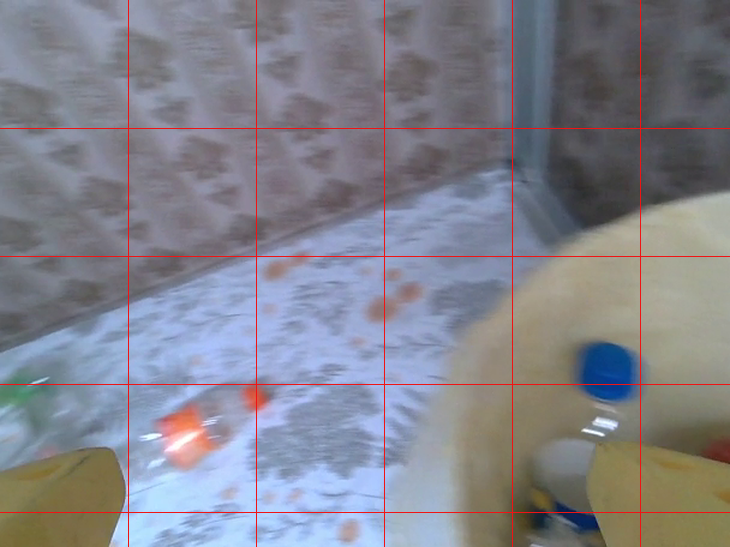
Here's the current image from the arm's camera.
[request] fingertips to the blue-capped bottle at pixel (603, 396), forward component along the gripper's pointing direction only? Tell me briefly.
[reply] About 12.6 cm.
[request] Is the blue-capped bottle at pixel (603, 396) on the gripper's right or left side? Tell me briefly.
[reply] For the blue-capped bottle at pixel (603, 396), it's right.
